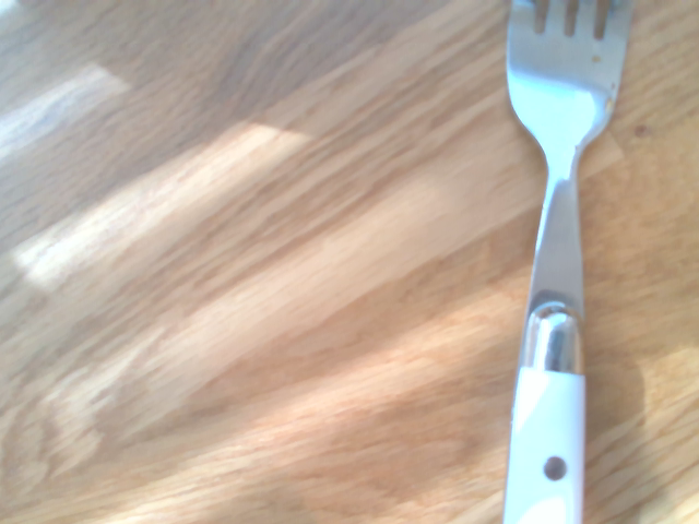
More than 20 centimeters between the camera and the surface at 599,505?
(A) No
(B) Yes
A
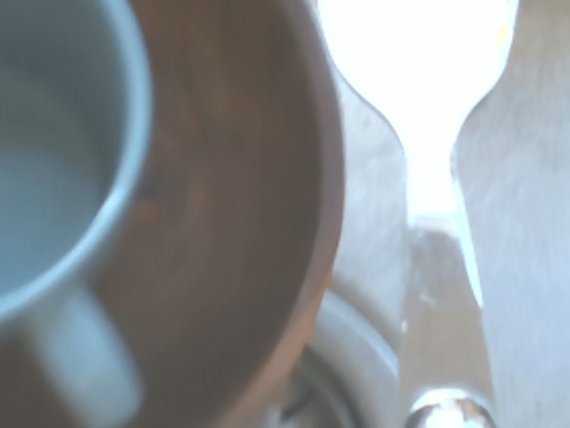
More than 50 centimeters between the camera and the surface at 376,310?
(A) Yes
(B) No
B
